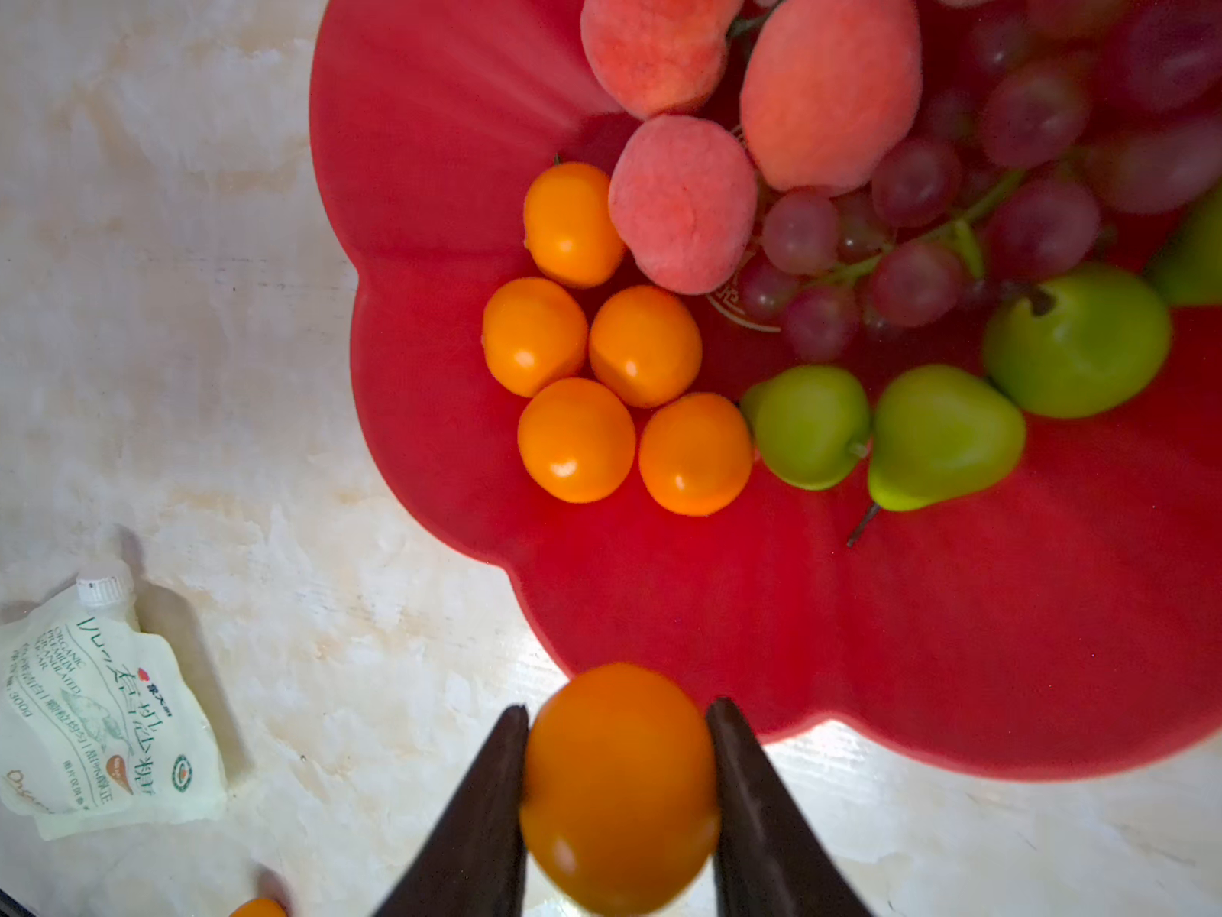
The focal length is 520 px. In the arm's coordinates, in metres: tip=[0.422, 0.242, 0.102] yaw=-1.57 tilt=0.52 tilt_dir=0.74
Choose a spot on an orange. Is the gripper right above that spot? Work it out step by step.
Orange: pixel (621, 816)
Where the gripper would land: (614, 730)
Gap right in the image ≈ 0.009 m
Gap up in the image ≈ 0.002 m
Image right, in the arm's axes = (cos(yaw), sin(yaw)) = (cos(-1.57), sin(-1.57)) = (0.001, -1.000)
Image up, in the arm's axes = (-sin(yaw), cos(yaw)) = (1.000, 0.001)
Move = gap right × image right + gap up × image up = 0.009 × (0.001, -1.000) + 0.002 × (1.000, 0.001) = (0.002, -0.009) m
Target = tip + move = (0.422, 0.242) + (0.002, -0.009) = (0.424, 0.233) m
Distance to move = √(0.002² + (-0.009)²) = 0.009 m
Lined up (within 0.02 m)? 0.009 < 0.02, so yes
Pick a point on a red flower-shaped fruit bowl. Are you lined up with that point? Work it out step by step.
Red flower-shaped fruit bowl: pixel (1044, 628)
Where the gripper would land: (614, 730)
Gap right in the image ≈ 0.080 m
Gap up in the image ≈ 0.011 m
Image right, in the arm's axes = (cos(yaw), sin(yaw)) = (cos(-1.57), sin(-1.57)) = (0.001, -1.000)
Image up, in the arm's axes = (-sin(yaw), cos(yaw)) = (1.000, 0.001)
Move = gap right × image right + gap up × image up = 0.080 × (0.001, -1.000) + 0.011 × (1.000, 0.001) = (0.011, -0.080) m
Target = tip + move = (0.422, 0.242) + (0.011, -0.080) = (0.433, 0.162) m
Distance to move = √(0.011² + (-0.080)²) = 0.081 m
Lined up (within 0.02 m)? 0.081 ≥ 0.02, so no
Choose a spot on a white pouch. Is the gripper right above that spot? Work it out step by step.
White pouch: pixel (82, 724)
Where the gripper would land: (614, 730)
Gap right in the image ≈ -0.374 m
Gap up in the image ≈ -0.132 m
Image right, in the arm's axes = (cos(yaw), sin(yaw)) = (cos(-1.57), sin(-1.57)) = (0.001, -1.000)
Image up, in the arm's axes = (-sin(yaw), cos(yaw)) = (1.000, 0.001)
Move = gap right × image right + gap up × image up = -0.374 × (0.001, -1.000) + (-0.132) × (1.000, 0.001) = (-0.132, 0.374) m
Target = tip + move = (0.422, 0.242) + (-0.132, 0.374) = (0.290, 0.616) m
Distance to move = √((-0.132)² + 0.374²) = 0.397 m
Lined up (within 0.02 m)? 0.397 ≥ 0.02, so no
